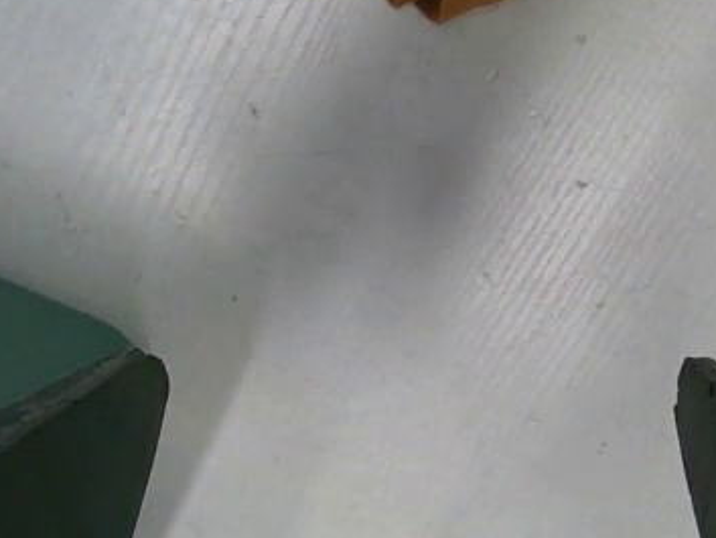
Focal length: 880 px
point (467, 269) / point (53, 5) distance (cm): 12.9
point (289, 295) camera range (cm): 25.2
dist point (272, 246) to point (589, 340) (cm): 9.6
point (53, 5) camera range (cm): 23.2
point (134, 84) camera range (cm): 23.7
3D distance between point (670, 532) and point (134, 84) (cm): 21.0
